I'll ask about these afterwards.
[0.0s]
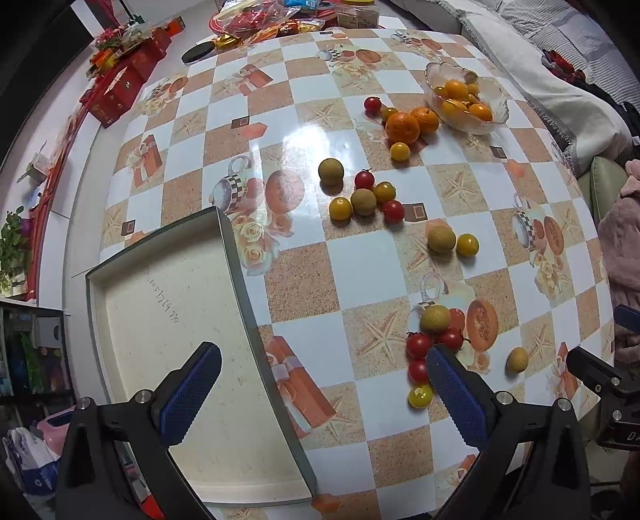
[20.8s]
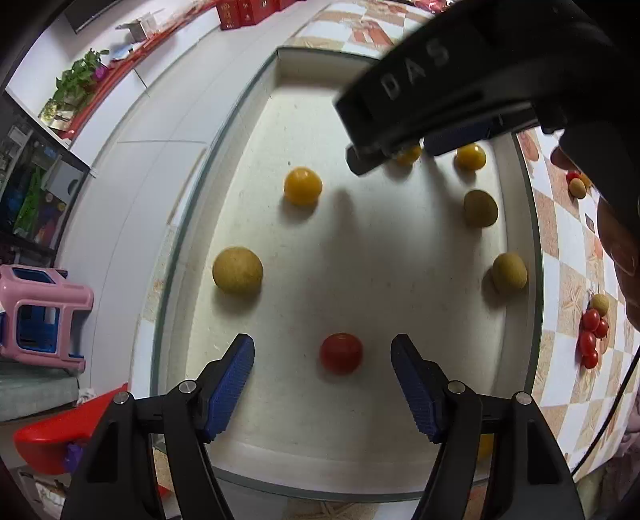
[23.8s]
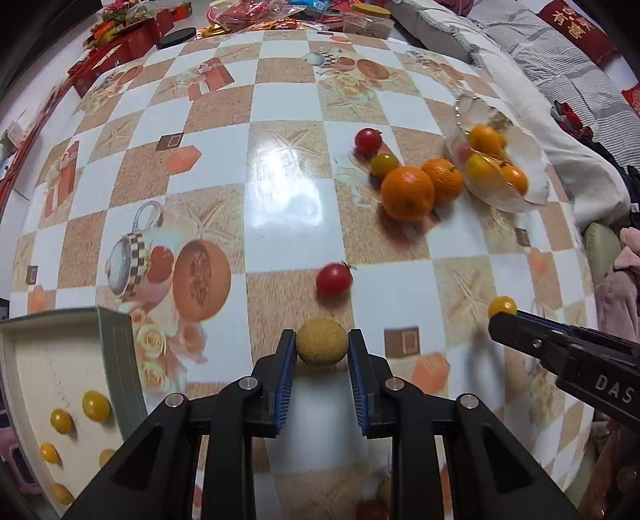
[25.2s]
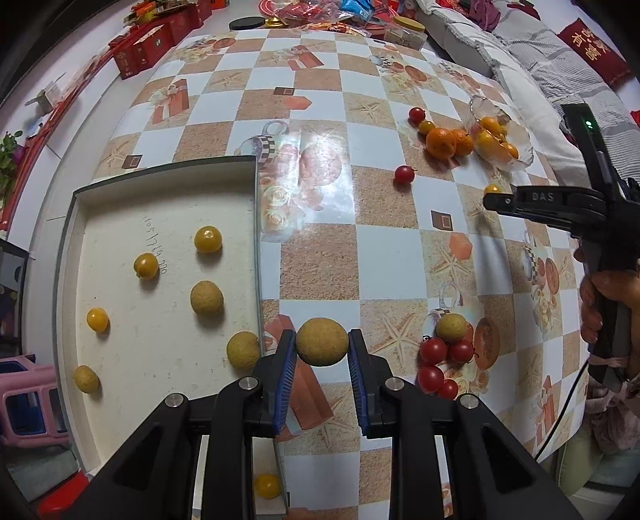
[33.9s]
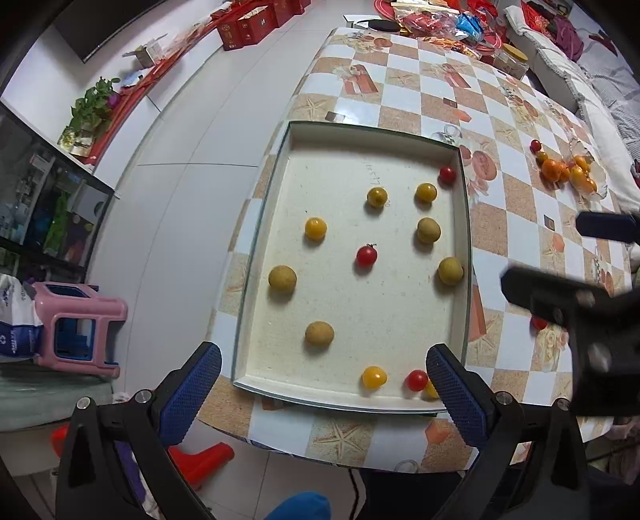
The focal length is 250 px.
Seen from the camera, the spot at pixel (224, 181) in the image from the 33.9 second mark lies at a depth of 37.1 in.
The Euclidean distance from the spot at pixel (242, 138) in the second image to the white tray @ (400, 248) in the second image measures 5.0 in.
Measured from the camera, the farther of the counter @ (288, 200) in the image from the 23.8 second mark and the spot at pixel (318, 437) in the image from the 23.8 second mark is the counter @ (288, 200) in the image from the 23.8 second mark.
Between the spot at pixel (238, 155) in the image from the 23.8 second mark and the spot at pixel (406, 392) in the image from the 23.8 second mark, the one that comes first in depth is the spot at pixel (406, 392) in the image from the 23.8 second mark.
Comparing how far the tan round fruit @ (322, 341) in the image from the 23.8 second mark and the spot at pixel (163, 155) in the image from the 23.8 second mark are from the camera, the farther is the spot at pixel (163, 155) in the image from the 23.8 second mark.
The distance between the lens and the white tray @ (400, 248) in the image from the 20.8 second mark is 5.5 in.
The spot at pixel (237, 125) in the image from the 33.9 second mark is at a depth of 39.9 in.
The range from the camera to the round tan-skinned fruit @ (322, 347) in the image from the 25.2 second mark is 4.2 in.
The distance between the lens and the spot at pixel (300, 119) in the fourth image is 9.4 in.
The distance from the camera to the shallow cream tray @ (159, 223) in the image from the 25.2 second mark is 7.3 in.
